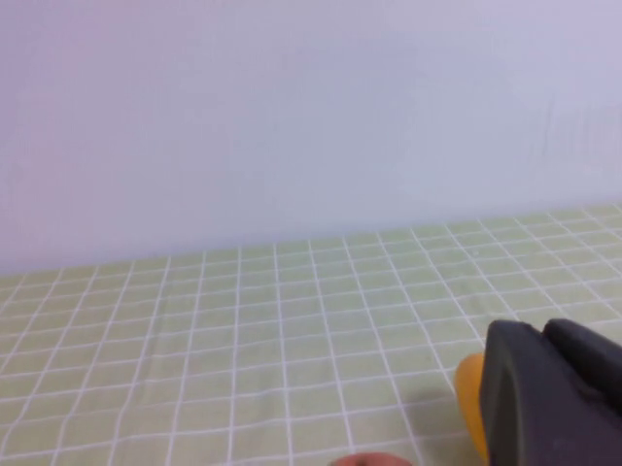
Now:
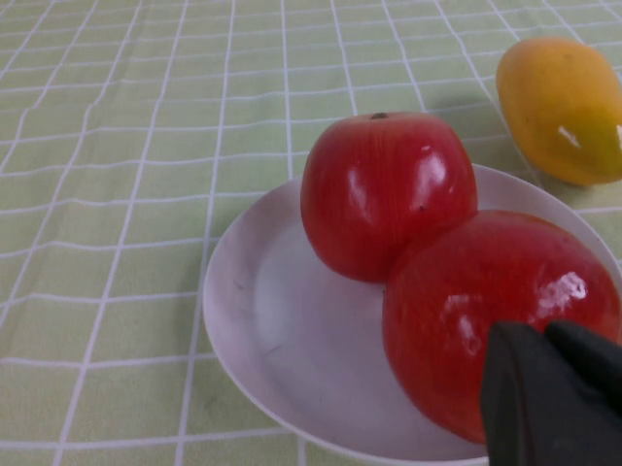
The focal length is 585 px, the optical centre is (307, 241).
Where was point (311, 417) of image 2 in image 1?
out of view
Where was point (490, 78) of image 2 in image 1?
[452, 370]
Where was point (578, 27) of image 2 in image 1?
[520, 313]
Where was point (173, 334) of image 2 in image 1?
out of view
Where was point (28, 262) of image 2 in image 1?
out of view
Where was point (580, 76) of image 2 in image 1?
hidden
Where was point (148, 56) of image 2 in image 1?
[168, 353]
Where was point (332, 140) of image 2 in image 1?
out of view
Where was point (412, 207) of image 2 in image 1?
out of view
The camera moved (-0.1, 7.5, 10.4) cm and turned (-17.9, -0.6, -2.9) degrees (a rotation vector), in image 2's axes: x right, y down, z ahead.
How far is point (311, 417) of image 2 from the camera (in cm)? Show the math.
Match in image 1: out of view, so can't triangulate
Depth by eye ≈ 23.6 cm
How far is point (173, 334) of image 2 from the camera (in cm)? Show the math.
Match in image 1: out of view, so can't triangulate
Depth by eye ≈ 27.7 cm
